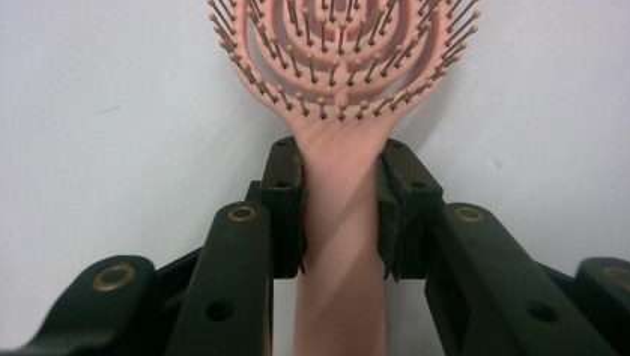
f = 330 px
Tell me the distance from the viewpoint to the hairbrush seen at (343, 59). 9.1 cm or so.
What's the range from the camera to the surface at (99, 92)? That's 13.6 cm.
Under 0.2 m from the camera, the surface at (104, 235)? yes
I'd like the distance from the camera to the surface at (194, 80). About 12.7 cm.
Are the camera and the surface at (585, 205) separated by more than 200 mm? no
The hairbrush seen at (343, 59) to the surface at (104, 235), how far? Around 11.6 cm.
